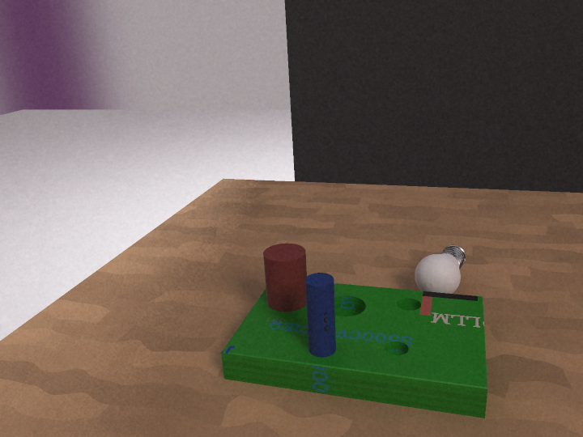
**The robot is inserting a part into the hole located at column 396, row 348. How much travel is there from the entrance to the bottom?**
~0.4 cm

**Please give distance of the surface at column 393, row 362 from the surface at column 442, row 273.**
~7.6 cm

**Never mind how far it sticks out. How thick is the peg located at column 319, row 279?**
~1.2 cm

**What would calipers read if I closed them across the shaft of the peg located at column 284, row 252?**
~2.1 cm

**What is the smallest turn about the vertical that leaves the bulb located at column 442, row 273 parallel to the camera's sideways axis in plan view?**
~56 degrees

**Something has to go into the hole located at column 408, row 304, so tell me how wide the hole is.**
~1.2 cm

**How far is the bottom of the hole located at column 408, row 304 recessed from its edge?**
~0.4 cm

